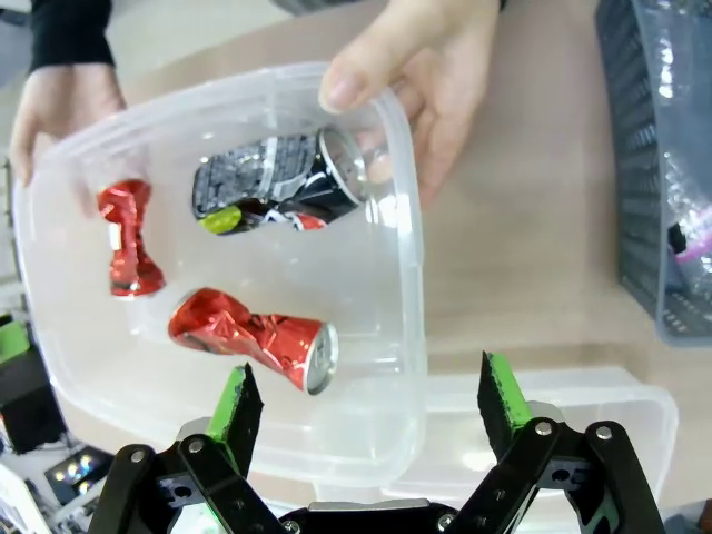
(1) Tell me how far into the scene point 444,460 sits, measured from the camera. In cm, please.
Solution: Close to 40.9 centimetres.
(2) Estimate, in the real 3D scene, the distance from point 413,485 to point 452,357. In cm, please.
Solution: 17.3 centimetres or so.
(3) Give the depth of point 613,234 relative to the camera. In cm, please.
Solution: It's 31.7 centimetres away.
(4) Give the depth of point 256,69 relative to the camera. In cm, please.
Solution: Roughly 38.9 centimetres.
(5) Point 586,25 and point 413,485: which is further from the camera?
Solution: That's point 413,485.
(6) depth of point 659,17
In cm, please.
Solution: Point 659,17 sits about 25.1 centimetres away.
